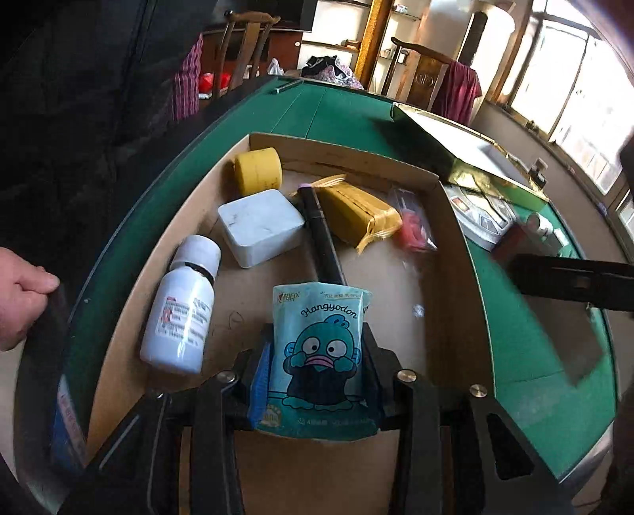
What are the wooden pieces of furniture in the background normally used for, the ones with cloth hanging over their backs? They are chairs, used for sitting on.
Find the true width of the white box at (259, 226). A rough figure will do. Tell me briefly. Looks like 2 inches.
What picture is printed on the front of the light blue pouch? It has a cartoon of a blue-green character with big round eyes.
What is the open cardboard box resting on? A green table
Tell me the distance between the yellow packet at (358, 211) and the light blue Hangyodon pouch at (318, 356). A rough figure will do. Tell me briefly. About 4 inches.
